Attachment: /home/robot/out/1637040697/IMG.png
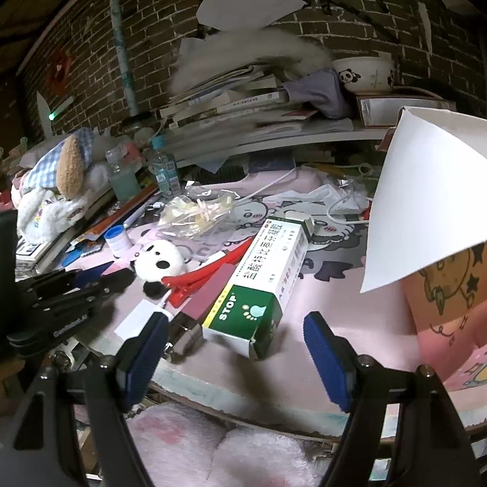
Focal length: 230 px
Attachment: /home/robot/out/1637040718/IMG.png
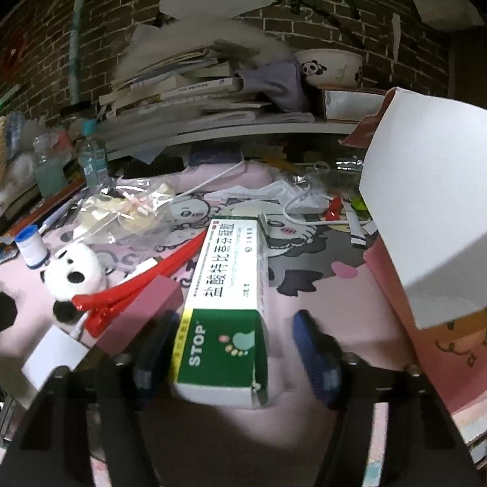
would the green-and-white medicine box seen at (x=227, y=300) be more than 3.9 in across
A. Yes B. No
B. No
